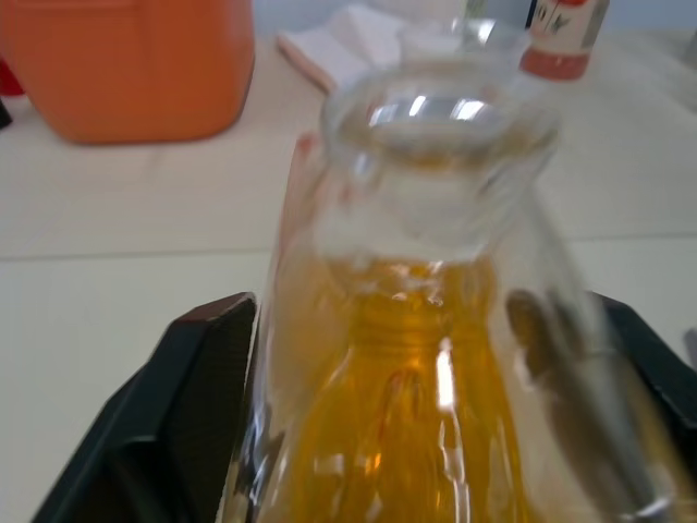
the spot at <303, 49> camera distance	43 cm
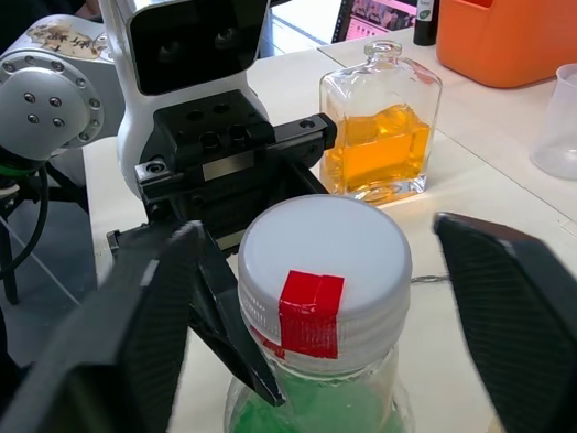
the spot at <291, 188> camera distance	16 cm
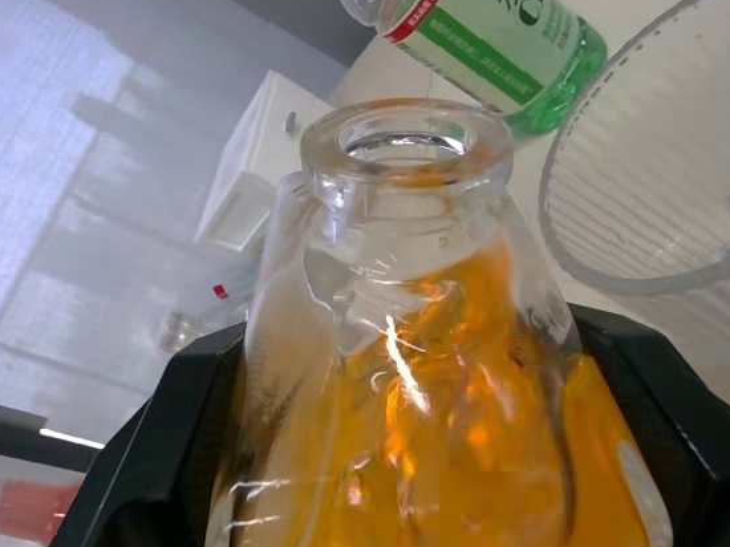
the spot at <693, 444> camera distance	6 cm
